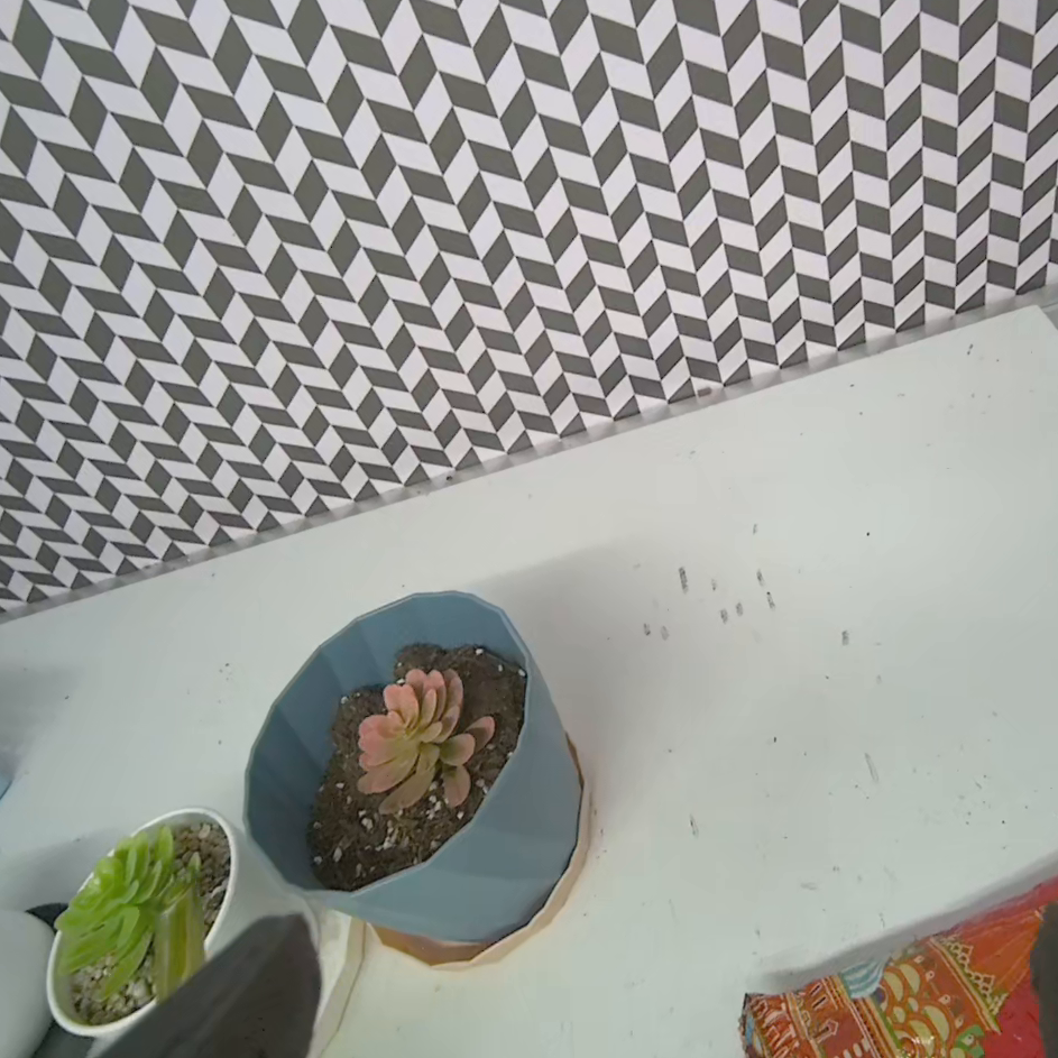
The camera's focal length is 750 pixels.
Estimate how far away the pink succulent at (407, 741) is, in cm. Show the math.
Real size ≈ 5.5 cm
Edges: (359, 740), (486, 743)
Size in pixels = √((486 - 359)² + (743 - 740)²) = 127 px
Distance from the camera = focal length × real size / size in pixels = 750 × 5.5 / 127 = 32.5 cm
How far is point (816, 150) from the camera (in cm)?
53.3
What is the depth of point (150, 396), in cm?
59.3
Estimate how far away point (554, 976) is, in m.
0.36
